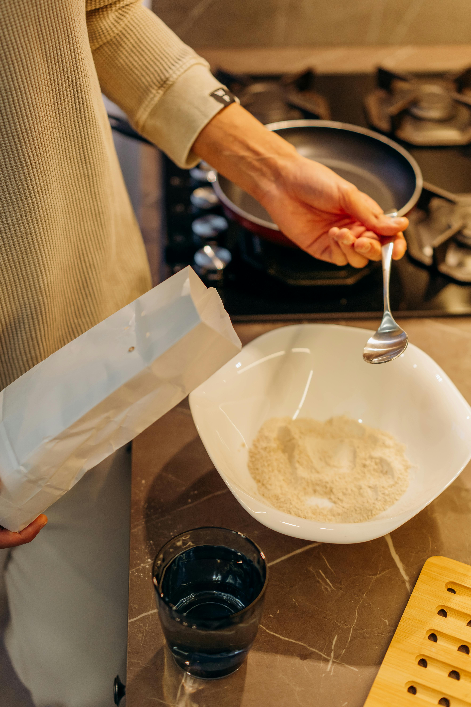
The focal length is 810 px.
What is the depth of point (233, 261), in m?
0.926
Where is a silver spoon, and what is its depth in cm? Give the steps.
Position in the image: (388, 326)
Edges: (384, 362), (390, 213)
Size in the image = √((390 - 384)² + (362 - 213)²) = 149 px
Real size ≈ 13.6 cm
Distance from the camera = focal length · real size / size in the image = 810 · 13.6 / 149 = 73.9 cm
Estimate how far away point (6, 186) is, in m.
0.656
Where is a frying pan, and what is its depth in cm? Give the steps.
Position in the image: (342, 158)
Edges: (216, 192), (412, 157)
Size in the image = √((412 - 216)² + (192 - 157)²) = 199 px
Real size ≈ 23.9 cm
Distance from the camera = focal length · real size / size in the image = 810 · 23.9 / 199 = 97.3 cm
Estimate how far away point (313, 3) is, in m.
1.258
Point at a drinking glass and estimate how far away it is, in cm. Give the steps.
Position in the image: (210, 598)
Edges: (208, 677), (212, 527)
Size in the image = √((212 - 208)² + (677 - 527)²) = 150 px
Real size ≈ 11.2 cm
Distance from the camera = focal length · real size / size in the image = 810 · 11.2 / 150 = 60.5 cm
